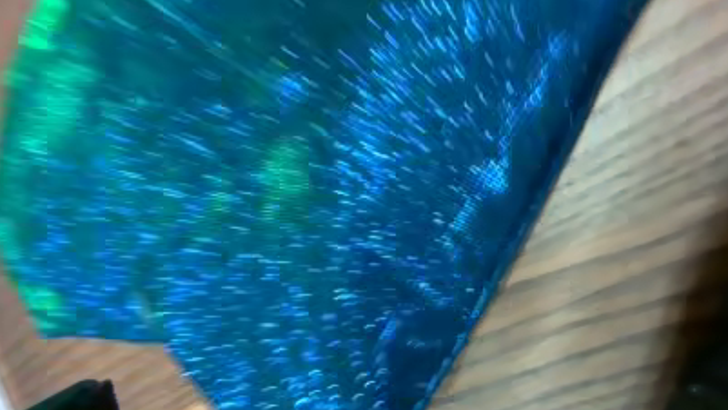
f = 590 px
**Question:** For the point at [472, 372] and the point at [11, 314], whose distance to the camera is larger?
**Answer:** The point at [11, 314].

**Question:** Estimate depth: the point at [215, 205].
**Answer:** ~23 centimetres.

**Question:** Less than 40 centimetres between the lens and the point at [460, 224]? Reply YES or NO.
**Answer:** YES.

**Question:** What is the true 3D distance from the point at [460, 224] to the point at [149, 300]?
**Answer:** ~13 centimetres.

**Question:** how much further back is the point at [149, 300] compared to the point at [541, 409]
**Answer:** ~5 centimetres.

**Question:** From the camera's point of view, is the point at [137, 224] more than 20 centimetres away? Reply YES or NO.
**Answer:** YES.

